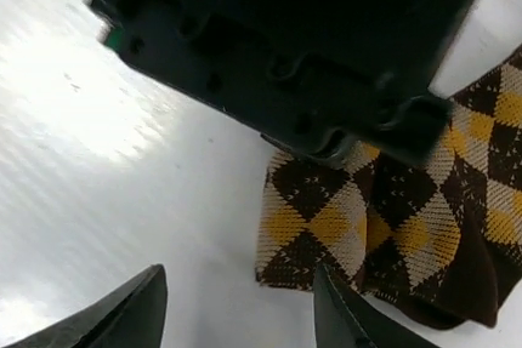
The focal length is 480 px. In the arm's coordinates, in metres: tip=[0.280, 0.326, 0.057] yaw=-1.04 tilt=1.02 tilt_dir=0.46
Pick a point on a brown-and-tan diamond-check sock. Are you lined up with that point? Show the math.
Brown-and-tan diamond-check sock: pixel (441, 238)
Going straight down, the gripper lands at: (230, 281)
Offset right in the picture ≈ 0.082 m
Offset up in the picture ≈ 0.017 m
Picture right, in the arm's axes = (cos(yaw), sin(yaw)) = (cos(-1.04), sin(-1.04)) = (0.506, -0.862)
Picture up, in the arm's axes = (-sin(yaw), cos(yaw)) = (0.862, 0.506)
Move = offset right × picture right + offset up × picture up = 0.082 × (0.506, -0.862) + 0.017 × (0.862, 0.506) = (0.056, -0.062) m
New position = tip + move = (0.280, 0.326) + (0.056, -0.062) = (0.336, 0.264) m
Length of the move = √(0.056² + (-0.062)²) = 0.084 m
Lined up (within 0.02 m)? 0.084 ≥ 0.02, so no
